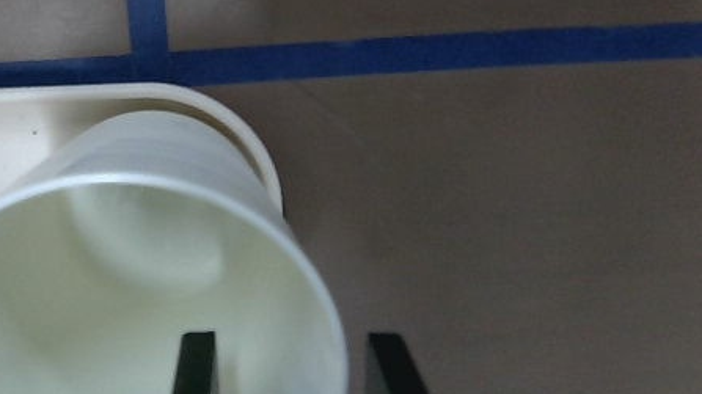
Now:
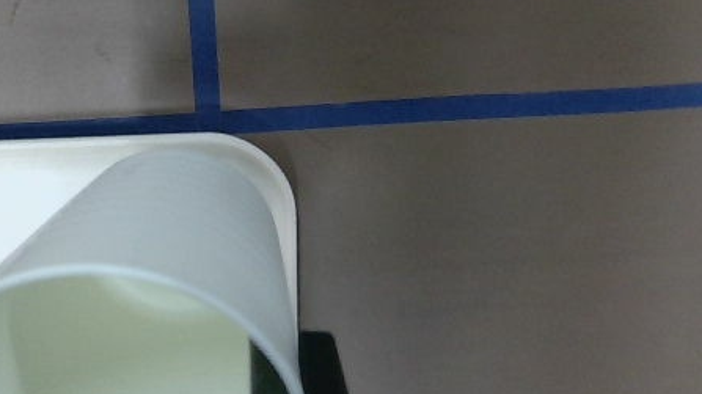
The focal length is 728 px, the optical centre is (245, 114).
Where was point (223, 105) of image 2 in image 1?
[173, 44]
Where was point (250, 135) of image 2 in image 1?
[211, 88]
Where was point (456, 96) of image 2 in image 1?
[511, 31]
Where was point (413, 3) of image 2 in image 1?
out of view
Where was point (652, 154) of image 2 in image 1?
out of view
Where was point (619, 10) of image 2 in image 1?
out of view
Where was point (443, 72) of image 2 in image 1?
out of view
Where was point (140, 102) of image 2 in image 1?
[48, 39]
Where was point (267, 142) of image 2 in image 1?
[236, 96]
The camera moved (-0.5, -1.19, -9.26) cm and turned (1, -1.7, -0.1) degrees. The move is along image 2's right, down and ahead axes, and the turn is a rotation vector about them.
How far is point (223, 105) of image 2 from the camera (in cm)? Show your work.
Same point in image 1: (173, 44)
Lens distortion: small
Without the rotation = (173, 44) rotated by (-1, 1.7, 0.1) degrees = (195, 57)
Parallax in y = 57 - 105 = -48 px
Pixels from centre = 57 - 114 = -57 px
Depth = (focal length * move down - pixels from centre * move ahead) / parallax = (728 * (-1.19) - (-57) * (-9.26)) / (-48) = (-866.32 - 527.82) / (-48) = -1394.14 / (-48) = 29.0 cm
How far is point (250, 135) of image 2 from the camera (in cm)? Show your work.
Same point in image 1: (211, 88)
Lens distortion: small
Without the rotation = (211, 88) rotated by (-1, 1.7, 0.1) degrees = (233, 101)
Parallax in y = 101 - 135 = -34 px
Pixels from centre = 101 - 114 = -13 px
Depth = (focal length * move down - pixels from centre * move ahead) / parallax = (728 * (-1.19) - (-13) * (-9.26)) / (-34) = (-866.32 - 120.38) / (-34) = -986.7 / (-34) = 29.0 cm
